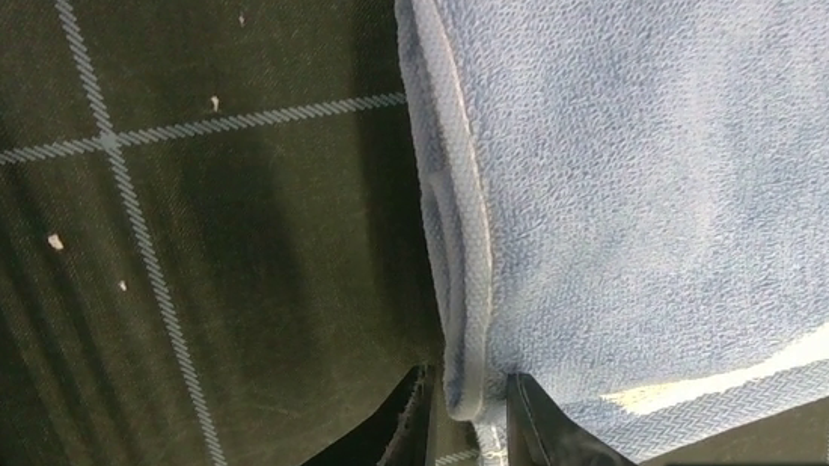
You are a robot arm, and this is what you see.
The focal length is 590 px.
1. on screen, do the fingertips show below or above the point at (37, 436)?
above
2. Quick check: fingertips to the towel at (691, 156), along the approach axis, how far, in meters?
0.044 meters
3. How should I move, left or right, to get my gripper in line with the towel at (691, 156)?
right
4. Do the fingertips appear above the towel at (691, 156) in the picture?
no
